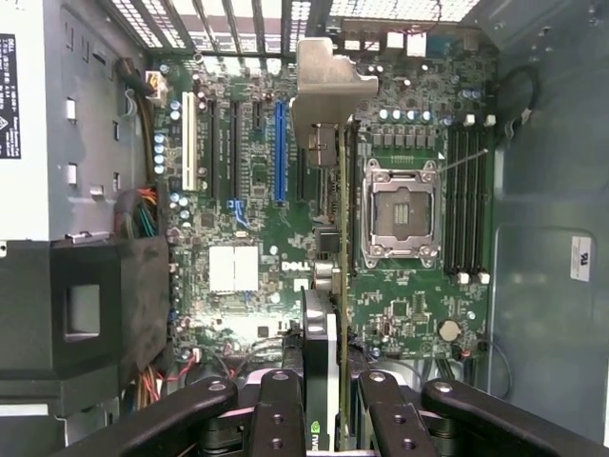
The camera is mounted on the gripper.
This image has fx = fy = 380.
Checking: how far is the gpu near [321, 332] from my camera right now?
0.130 m
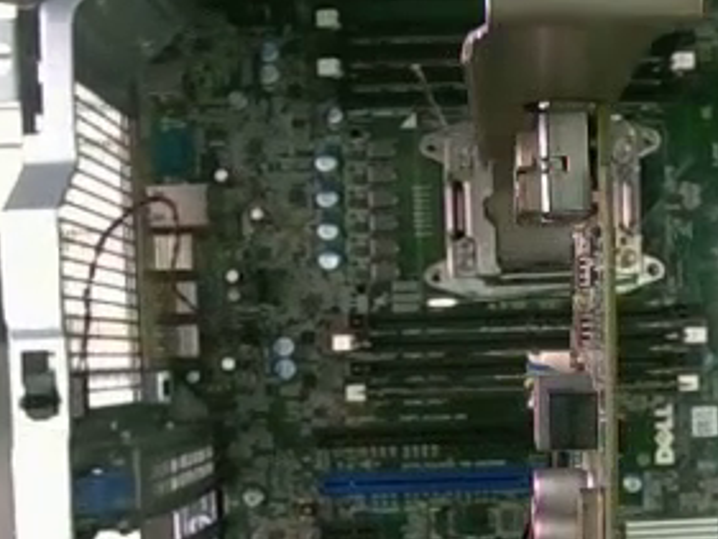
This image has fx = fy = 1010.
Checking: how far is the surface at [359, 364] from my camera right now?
0.424 m
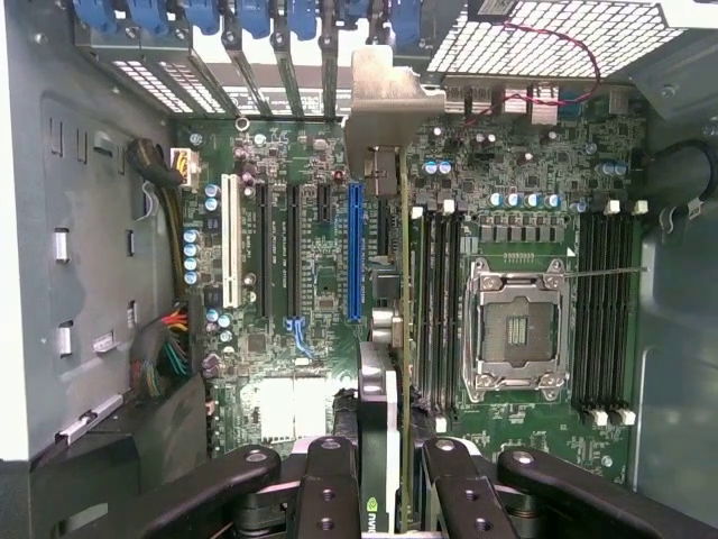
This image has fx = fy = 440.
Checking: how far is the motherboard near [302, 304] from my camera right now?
0.303 m
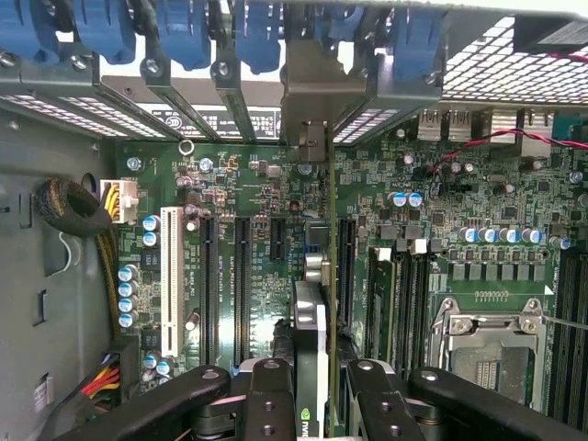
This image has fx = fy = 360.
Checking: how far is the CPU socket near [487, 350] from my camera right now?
0.228 m
